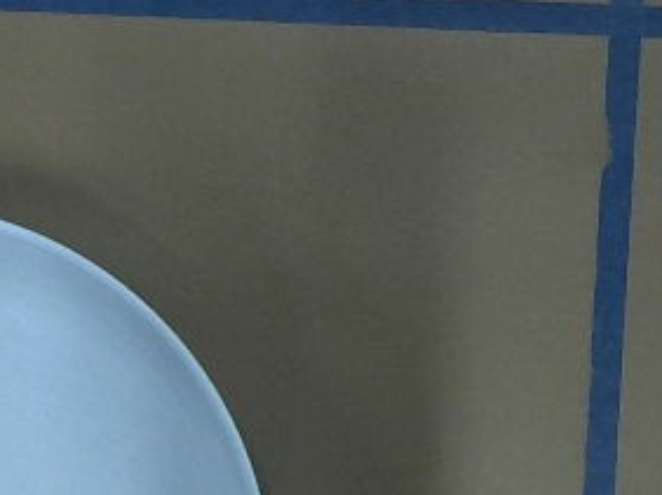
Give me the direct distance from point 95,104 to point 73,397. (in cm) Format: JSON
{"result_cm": 9.3}
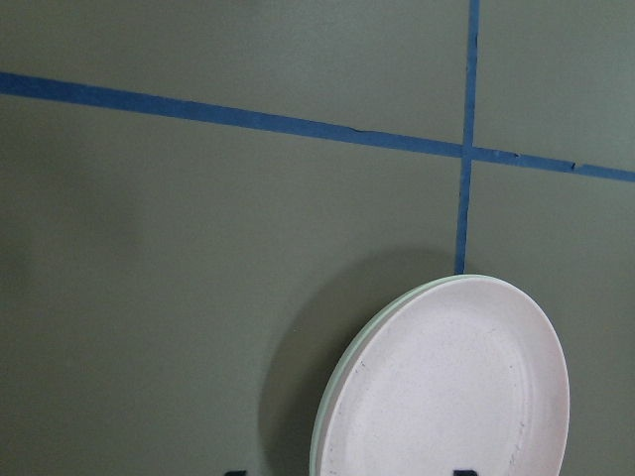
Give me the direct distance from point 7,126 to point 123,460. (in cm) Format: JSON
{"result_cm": 18.2}
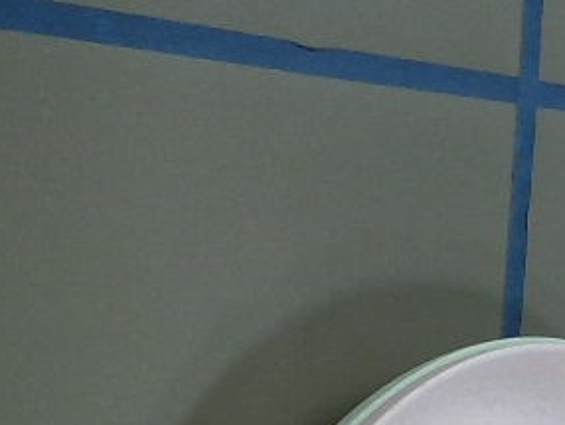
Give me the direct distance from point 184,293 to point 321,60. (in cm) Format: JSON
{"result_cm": 9.0}
